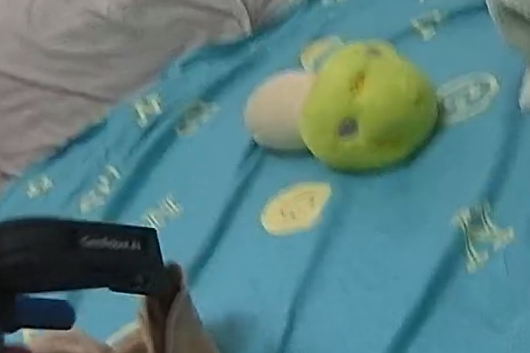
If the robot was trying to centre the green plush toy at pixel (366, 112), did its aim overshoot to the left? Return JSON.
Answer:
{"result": "yes"}
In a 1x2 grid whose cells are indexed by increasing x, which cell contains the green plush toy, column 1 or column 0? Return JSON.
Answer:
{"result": "column 1"}
